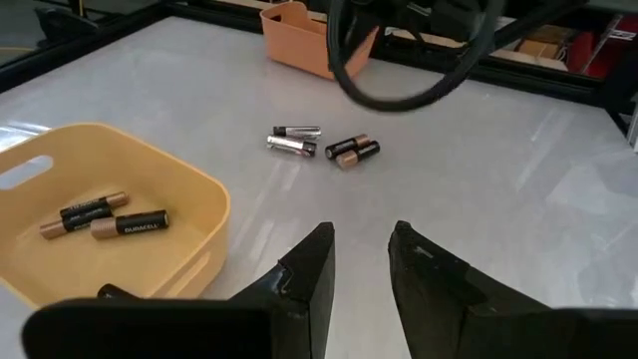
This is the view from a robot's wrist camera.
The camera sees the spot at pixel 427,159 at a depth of thirty-four centimetres.
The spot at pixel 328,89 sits forty-three centimetres from the camera.
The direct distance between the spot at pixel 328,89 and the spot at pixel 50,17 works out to forty centimetres.
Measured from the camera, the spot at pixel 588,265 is twenty-six centimetres away.
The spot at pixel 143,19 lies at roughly fifty-two centimetres from the camera.
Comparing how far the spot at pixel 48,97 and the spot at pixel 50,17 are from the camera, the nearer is the spot at pixel 48,97.
